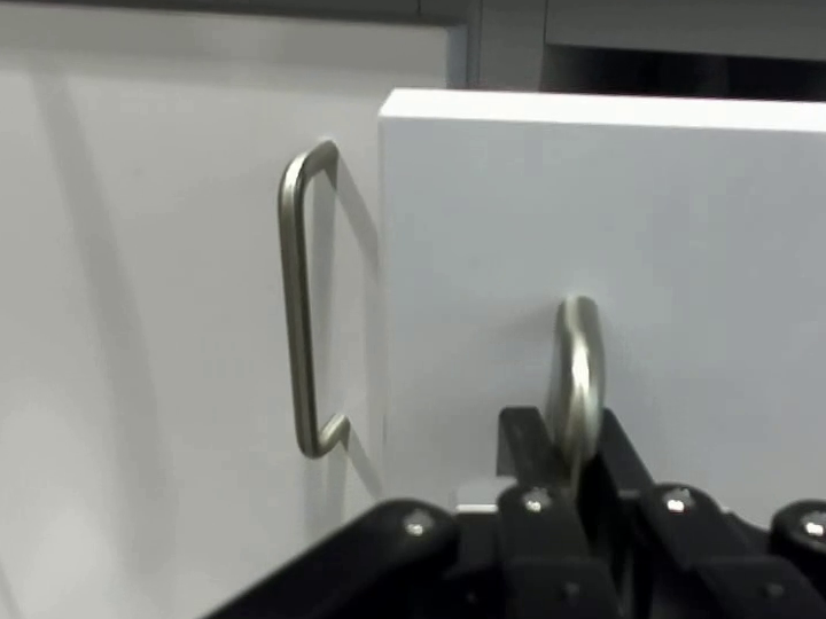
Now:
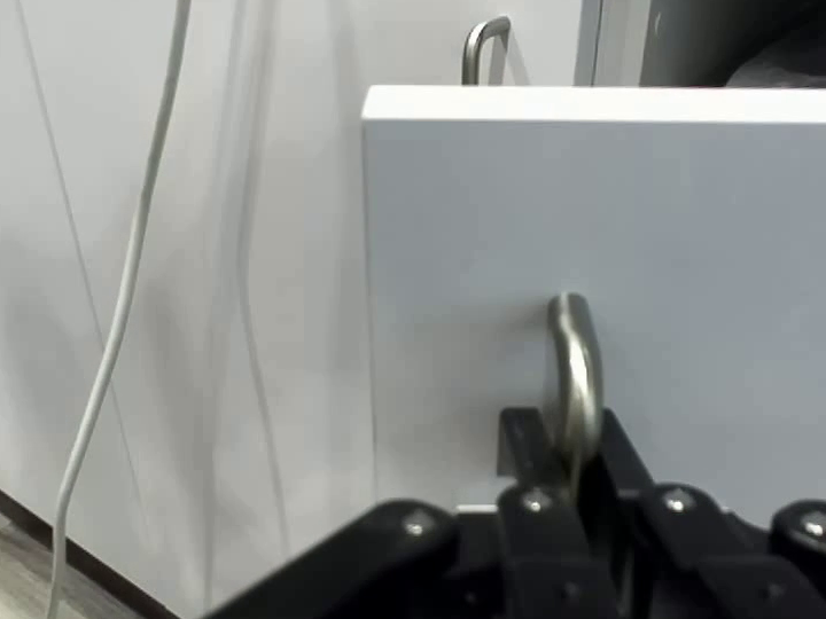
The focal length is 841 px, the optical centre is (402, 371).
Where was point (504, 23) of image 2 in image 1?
[329, 151]
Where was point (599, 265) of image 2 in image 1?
moved
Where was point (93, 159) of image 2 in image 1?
out of view
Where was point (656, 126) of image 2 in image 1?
moved
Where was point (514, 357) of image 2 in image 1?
moved
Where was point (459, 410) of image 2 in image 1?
moved
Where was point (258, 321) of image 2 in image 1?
[14, 546]
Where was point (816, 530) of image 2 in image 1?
on the gripper
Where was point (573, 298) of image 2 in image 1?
moved
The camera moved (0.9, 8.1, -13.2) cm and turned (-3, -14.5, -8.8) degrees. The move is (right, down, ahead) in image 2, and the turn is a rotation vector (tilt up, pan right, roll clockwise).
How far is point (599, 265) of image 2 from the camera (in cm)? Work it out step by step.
Match in image 1: it moved, so can't triangulate
Depth by eye ≈ 15.2 cm
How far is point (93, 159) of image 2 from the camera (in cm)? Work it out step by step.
Match in image 1: out of view, so can't triangulate
Depth by eye ≈ 66.0 cm
